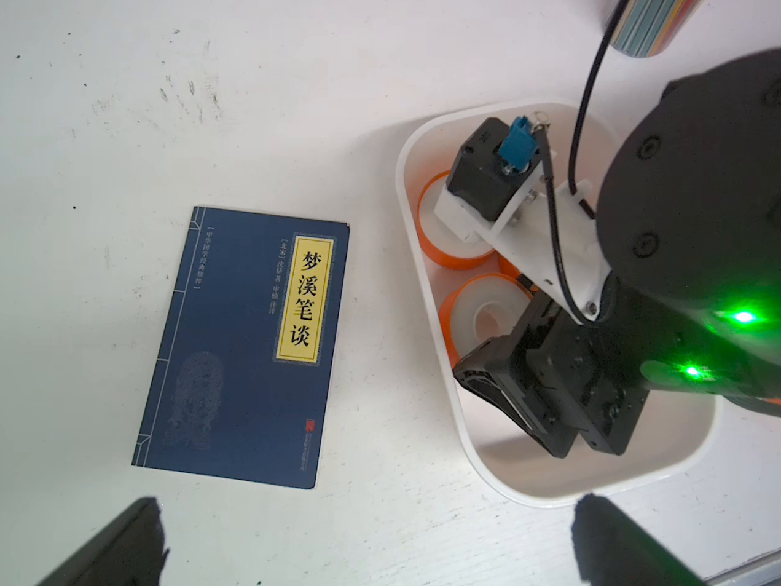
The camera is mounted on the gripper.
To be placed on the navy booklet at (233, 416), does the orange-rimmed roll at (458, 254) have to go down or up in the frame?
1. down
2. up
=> 1
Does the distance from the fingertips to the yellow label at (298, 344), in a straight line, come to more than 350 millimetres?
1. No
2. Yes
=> 1
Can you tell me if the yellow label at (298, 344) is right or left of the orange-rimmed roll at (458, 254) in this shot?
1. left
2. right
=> 1
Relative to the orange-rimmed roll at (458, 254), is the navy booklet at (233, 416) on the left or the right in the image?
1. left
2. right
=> 1
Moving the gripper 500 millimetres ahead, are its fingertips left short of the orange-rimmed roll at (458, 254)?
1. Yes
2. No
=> 2
